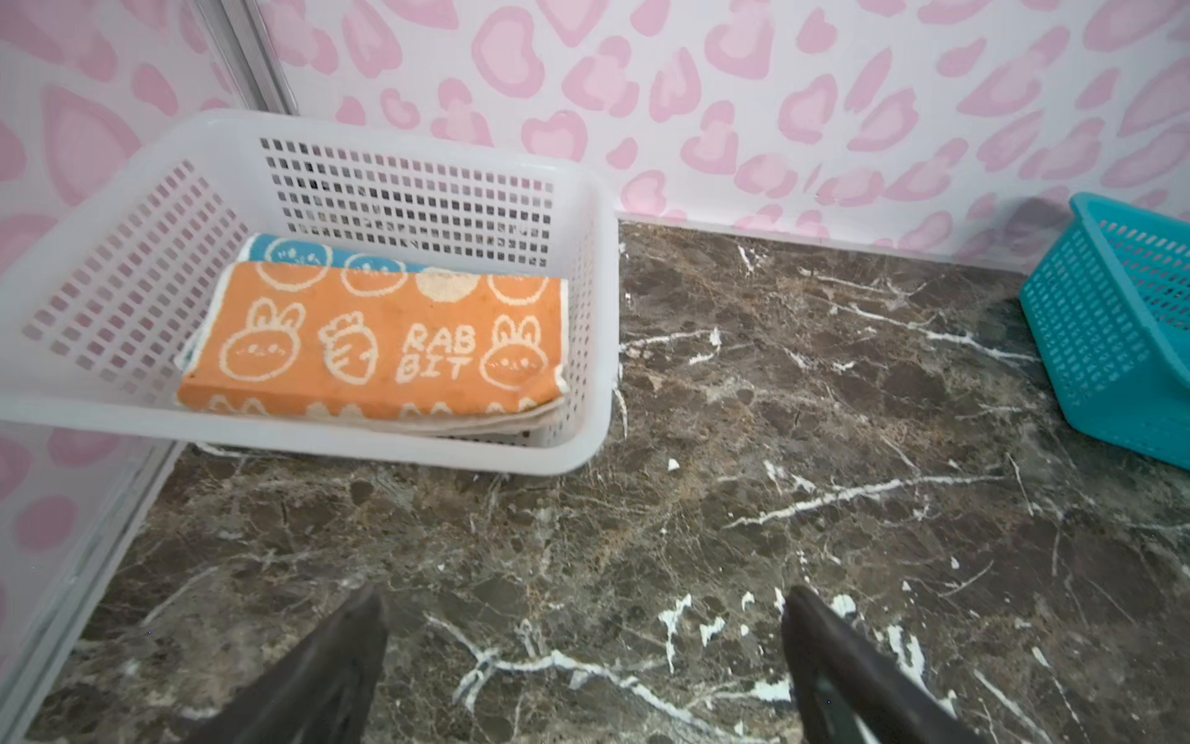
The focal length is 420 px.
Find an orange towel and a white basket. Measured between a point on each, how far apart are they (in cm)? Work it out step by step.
Orange towel: pixel (320, 342), depth ≈ 30.0 cm
White basket: pixel (105, 296), depth ≈ 27.3 cm
Difference across the image ≈ 12.8 cm
Depth difference = 30.0 - 27.3 = 2.7 cm
Distance = √(difference across the image² + depth difference²) = √(12.8² + 2.7²) = 13.1 cm
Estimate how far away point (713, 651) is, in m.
0.276
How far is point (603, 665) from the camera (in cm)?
26.5
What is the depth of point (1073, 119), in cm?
43.5
